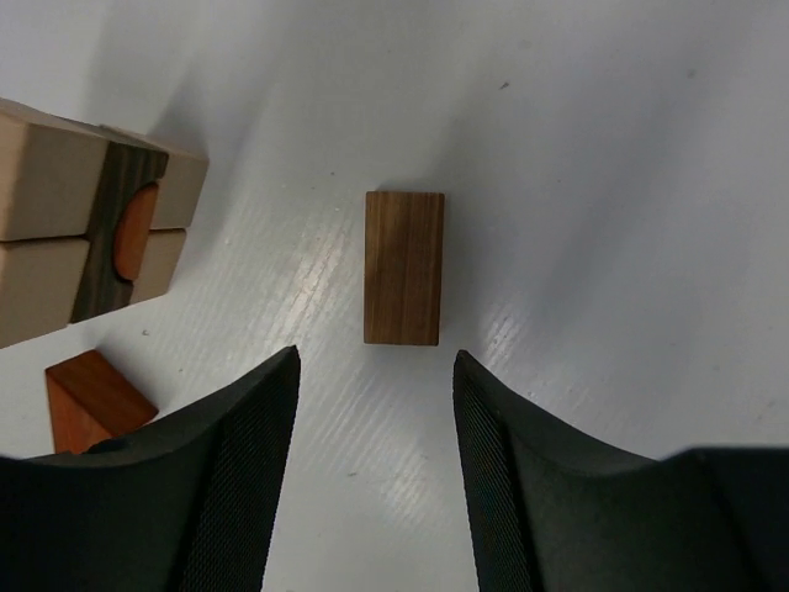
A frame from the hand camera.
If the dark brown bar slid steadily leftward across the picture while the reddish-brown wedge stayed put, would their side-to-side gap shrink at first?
yes
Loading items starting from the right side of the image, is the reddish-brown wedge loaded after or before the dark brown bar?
after
